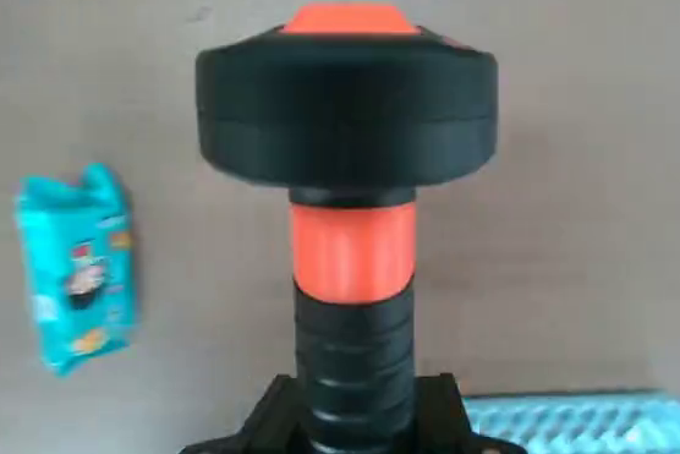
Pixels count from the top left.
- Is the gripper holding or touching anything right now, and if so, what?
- It appears to be holding a black and orange object with a ridged shaft and a wide rounded head.
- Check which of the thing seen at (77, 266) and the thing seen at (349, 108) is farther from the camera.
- the thing seen at (77, 266)
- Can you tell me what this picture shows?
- A black and orange object with a wide head is seen close up above a plain grey-brown surface, with a teal packet on the left and part of a light blue textured item at the lower right.
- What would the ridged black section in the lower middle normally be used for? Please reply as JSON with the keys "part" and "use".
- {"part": "ridged black section", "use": "gripping the object by hand"}
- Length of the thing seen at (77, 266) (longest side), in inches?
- approximately 4.5 inches
